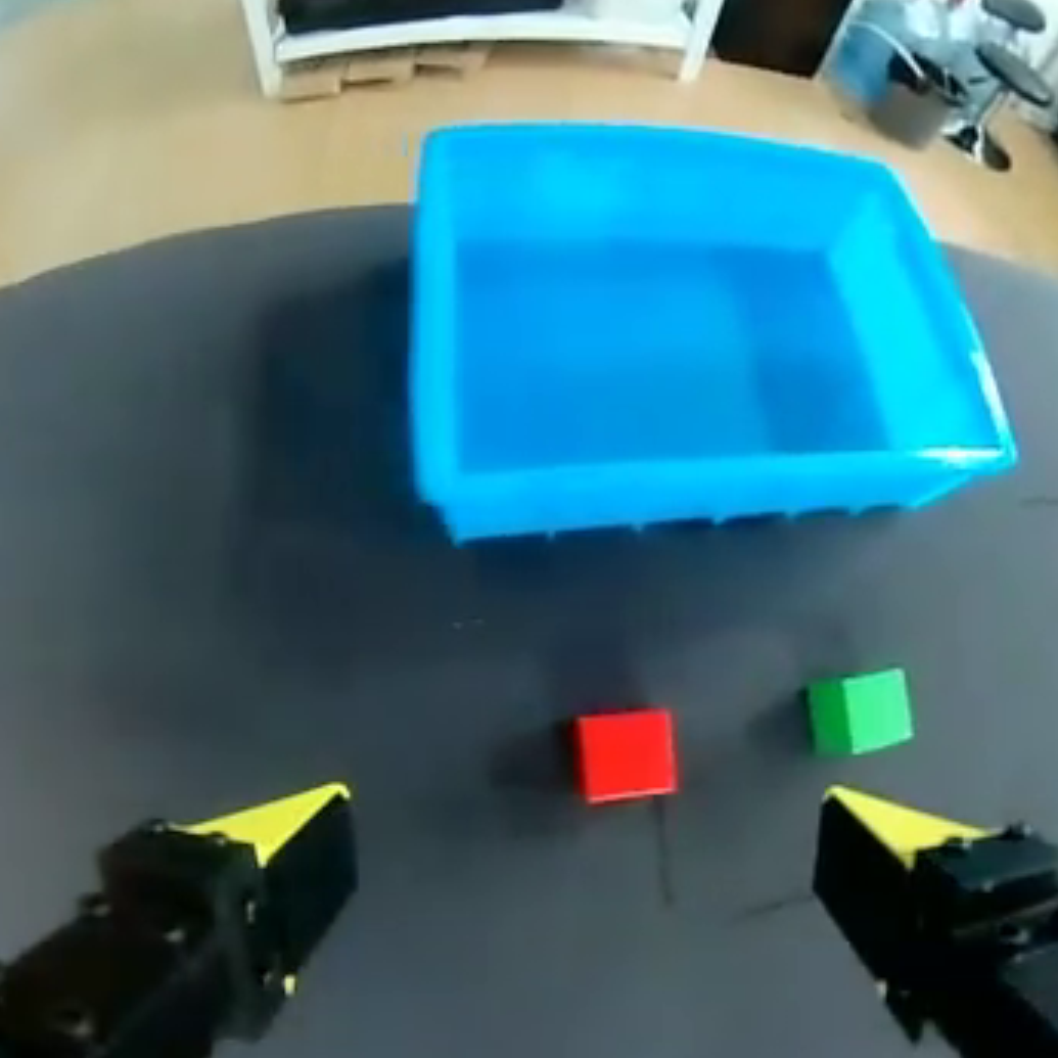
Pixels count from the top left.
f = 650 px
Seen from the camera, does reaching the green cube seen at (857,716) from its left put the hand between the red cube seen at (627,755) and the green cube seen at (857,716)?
yes
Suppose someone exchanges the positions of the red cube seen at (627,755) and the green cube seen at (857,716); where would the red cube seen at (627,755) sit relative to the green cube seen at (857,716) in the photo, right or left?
right
